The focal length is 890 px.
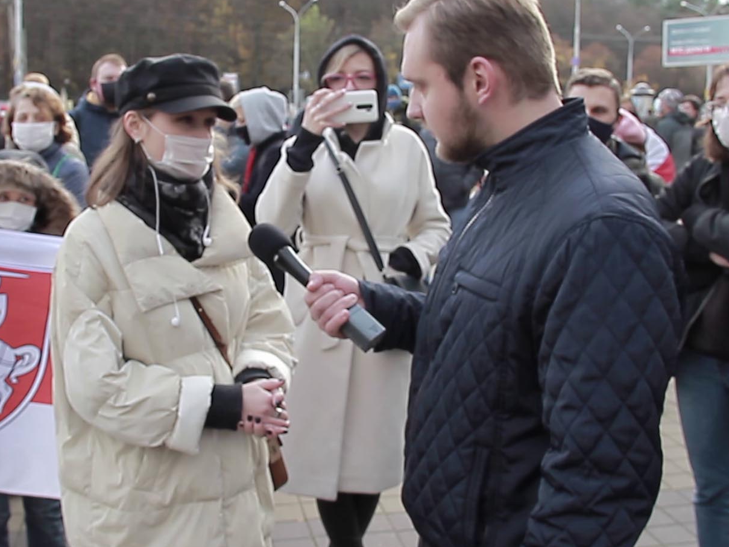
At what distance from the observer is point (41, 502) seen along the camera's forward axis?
10.9ft

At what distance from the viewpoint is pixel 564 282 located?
1.49 meters

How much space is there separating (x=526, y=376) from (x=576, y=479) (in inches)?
8.4

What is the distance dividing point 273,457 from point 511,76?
1.52m

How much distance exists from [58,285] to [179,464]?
0.58 meters

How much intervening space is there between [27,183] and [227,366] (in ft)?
4.69

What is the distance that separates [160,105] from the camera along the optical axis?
8.10 ft

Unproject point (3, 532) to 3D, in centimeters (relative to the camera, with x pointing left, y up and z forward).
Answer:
(135, -97, 325)

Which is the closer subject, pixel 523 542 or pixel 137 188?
pixel 523 542

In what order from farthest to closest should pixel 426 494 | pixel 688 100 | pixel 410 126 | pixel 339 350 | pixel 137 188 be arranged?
pixel 688 100
pixel 410 126
pixel 339 350
pixel 137 188
pixel 426 494

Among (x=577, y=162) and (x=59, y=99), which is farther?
(x=59, y=99)

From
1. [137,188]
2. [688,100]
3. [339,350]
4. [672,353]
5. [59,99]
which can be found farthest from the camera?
[688,100]

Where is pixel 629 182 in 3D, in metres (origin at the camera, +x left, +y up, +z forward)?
(-0.47, 0.16, 1.60)

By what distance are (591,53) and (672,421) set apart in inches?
2856

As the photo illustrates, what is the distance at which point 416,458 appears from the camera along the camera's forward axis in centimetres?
182

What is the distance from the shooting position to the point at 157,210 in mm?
2439

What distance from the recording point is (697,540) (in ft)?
12.3

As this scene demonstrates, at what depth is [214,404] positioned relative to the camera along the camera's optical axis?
232 centimetres

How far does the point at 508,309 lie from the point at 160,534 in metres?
1.26

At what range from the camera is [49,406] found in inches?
134

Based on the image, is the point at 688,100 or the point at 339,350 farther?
the point at 688,100

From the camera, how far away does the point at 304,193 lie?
11.4ft

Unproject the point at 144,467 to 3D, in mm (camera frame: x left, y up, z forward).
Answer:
(586, -515, 2335)
